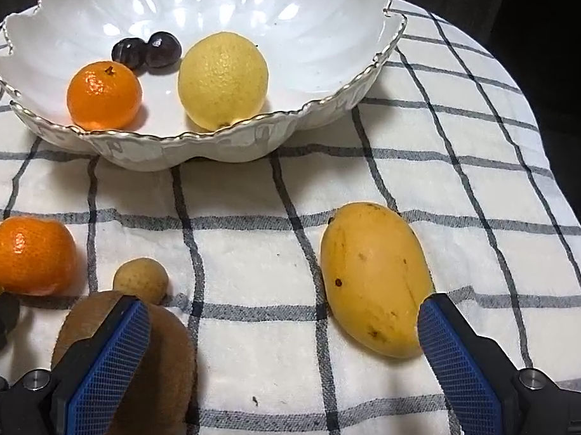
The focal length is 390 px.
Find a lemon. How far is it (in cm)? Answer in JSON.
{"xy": [221, 76], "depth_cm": 20.4}
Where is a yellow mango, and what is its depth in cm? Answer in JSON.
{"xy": [377, 279], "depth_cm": 15.9}
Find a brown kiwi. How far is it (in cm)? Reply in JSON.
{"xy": [155, 402], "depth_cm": 11.7}
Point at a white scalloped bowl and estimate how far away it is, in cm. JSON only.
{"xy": [324, 28], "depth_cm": 29.7}
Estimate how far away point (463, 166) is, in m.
0.246
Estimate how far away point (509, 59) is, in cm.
67.8
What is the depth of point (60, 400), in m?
0.065
